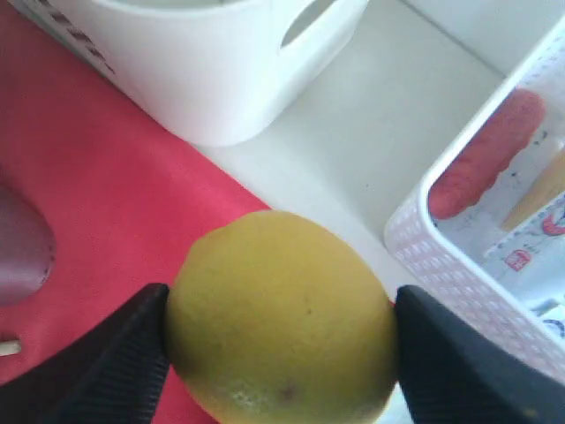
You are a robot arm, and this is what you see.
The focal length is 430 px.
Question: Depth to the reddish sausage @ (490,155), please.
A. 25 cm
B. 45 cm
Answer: A

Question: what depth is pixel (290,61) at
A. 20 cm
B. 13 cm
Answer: A

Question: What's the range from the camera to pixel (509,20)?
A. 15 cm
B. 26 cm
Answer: B

